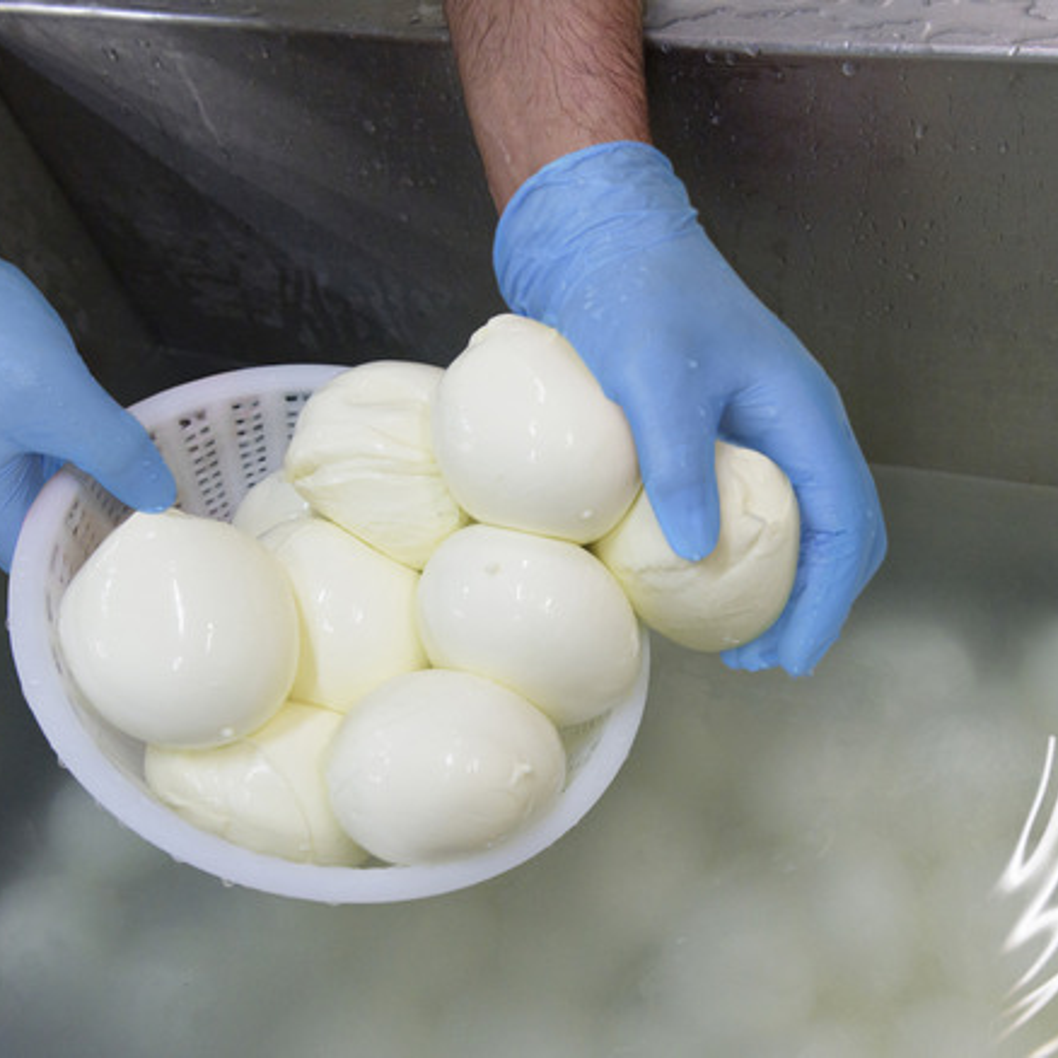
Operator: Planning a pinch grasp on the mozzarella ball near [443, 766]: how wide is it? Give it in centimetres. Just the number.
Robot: 8.8
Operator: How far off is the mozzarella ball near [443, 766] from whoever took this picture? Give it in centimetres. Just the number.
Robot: 58.0
